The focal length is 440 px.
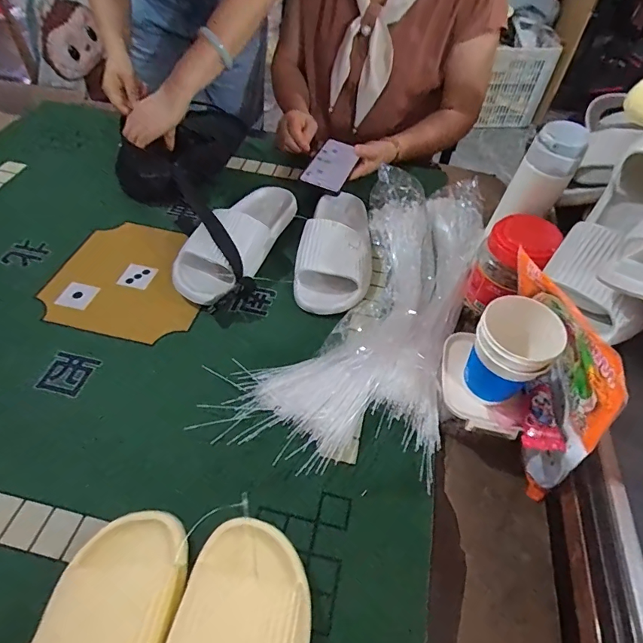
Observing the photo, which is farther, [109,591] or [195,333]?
[195,333]

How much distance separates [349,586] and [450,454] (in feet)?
0.561

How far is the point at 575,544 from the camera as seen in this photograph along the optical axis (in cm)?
39.7

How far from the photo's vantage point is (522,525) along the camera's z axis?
44.7 centimetres

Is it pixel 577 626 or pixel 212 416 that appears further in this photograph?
pixel 212 416

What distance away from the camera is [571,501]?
1.378 feet

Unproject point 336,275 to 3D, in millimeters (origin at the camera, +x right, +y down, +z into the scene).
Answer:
(21, -64, 609)

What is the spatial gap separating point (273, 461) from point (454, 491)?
0.189m

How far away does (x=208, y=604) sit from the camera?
342 millimetres

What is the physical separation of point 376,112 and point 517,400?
73.5 centimetres

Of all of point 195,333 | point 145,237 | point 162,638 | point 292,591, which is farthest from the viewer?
point 145,237

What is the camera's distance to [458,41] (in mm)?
847

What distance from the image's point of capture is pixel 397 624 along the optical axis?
0.375m

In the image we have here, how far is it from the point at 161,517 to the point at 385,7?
0.932 meters

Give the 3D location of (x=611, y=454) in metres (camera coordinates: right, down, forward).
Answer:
(0.252, 0.115, 0.384)

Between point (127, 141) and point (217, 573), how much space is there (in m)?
0.690

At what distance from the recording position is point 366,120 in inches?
38.34

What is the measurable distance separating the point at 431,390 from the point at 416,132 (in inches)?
23.92

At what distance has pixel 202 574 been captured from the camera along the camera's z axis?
14.36 inches

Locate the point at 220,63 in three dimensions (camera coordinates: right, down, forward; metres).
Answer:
(-0.163, -0.414, 0.709)

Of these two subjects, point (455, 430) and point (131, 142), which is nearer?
point (455, 430)

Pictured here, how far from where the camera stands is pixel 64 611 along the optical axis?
335 millimetres

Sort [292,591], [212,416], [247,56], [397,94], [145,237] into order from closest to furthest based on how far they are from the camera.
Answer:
[292,591], [212,416], [145,237], [397,94], [247,56]
